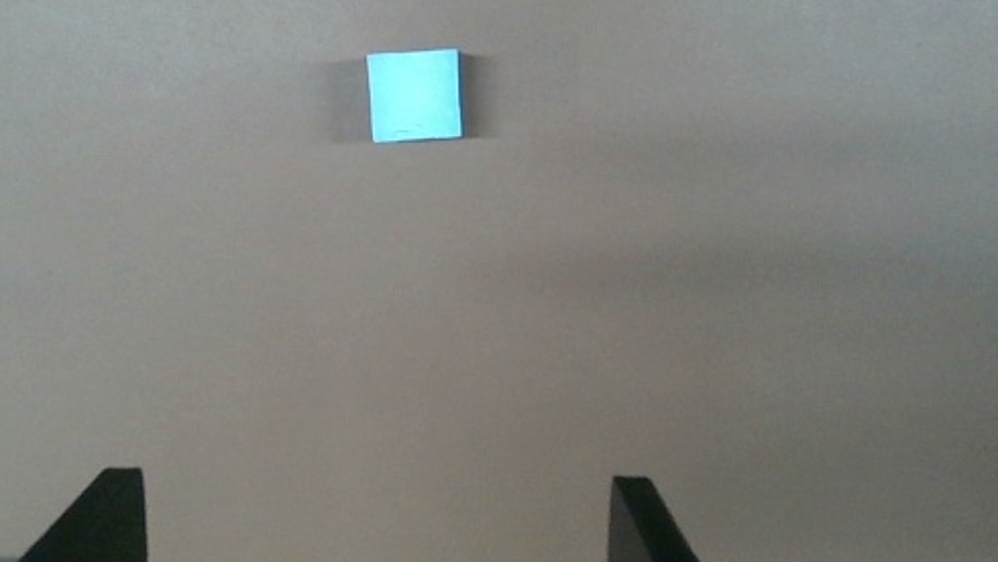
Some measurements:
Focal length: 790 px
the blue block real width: 5.9 cm.
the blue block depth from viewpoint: 53.3 cm.
